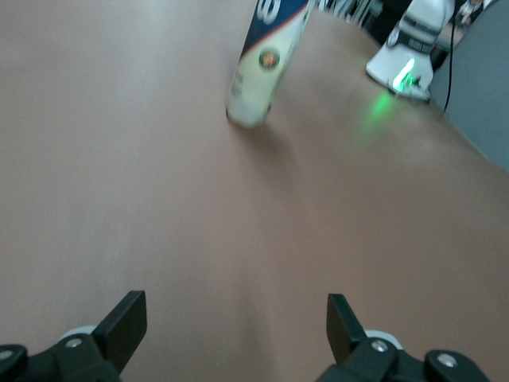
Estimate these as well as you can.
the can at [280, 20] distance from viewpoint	15.5 inches.
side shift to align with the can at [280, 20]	Right 1.6 inches.
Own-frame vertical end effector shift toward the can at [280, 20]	Up.
